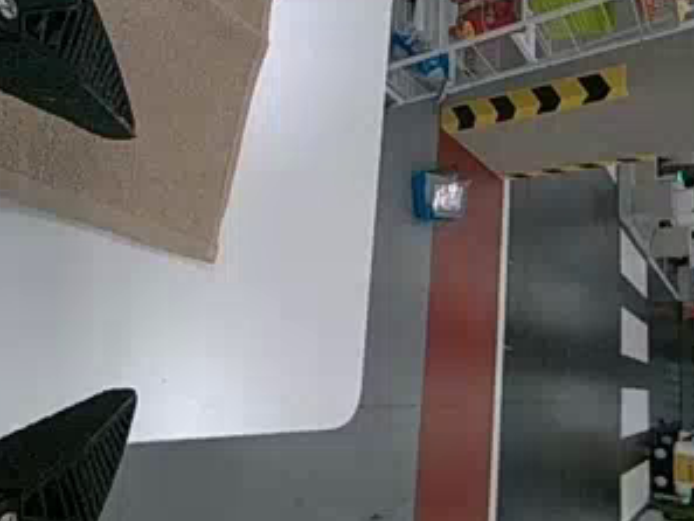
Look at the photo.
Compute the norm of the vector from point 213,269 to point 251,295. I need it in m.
0.044m
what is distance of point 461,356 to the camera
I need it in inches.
101.2in
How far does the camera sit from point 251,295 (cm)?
42.4cm
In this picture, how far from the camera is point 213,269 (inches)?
15.5in
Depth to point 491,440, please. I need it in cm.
283.3cm
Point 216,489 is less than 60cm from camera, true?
Nope
